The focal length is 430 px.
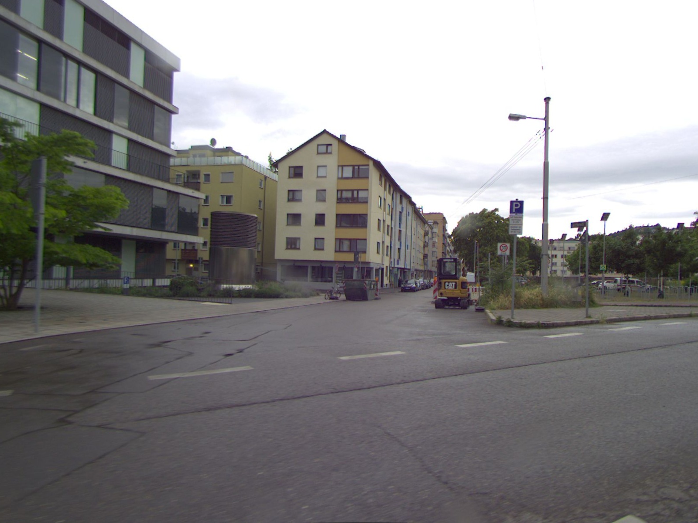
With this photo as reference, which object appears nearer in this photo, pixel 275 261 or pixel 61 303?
pixel 61 303

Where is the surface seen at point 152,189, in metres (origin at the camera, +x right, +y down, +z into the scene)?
(-14.60, -5.14, 32.48)

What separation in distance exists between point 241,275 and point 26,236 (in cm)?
1860

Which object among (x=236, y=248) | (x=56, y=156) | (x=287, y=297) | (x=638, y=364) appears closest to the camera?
(x=638, y=364)

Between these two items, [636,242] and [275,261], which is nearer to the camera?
[636,242]

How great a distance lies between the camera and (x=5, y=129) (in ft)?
37.6

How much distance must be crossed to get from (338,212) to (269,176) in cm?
1641

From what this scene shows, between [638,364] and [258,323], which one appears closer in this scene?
[638,364]

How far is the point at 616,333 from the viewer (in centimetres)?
1045

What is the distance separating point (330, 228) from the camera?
50328 millimetres

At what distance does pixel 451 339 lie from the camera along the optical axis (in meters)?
9.44

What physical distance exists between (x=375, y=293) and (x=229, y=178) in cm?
2997

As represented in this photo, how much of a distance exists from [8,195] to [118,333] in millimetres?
4923

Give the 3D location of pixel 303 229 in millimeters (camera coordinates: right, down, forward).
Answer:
(-5382, -3622, 51270)

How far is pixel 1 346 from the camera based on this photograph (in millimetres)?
7827

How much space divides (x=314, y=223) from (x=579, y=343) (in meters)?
43.3

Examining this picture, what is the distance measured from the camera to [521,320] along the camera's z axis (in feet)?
41.2

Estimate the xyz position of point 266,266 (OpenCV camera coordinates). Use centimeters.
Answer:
(-1168, 68, 6173)

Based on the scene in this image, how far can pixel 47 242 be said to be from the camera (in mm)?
12014

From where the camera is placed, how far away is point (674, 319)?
43.7ft

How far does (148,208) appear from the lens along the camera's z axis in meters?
32.0

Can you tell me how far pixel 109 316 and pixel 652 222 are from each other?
123 feet

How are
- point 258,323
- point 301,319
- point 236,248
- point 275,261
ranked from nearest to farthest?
point 258,323
point 301,319
point 236,248
point 275,261
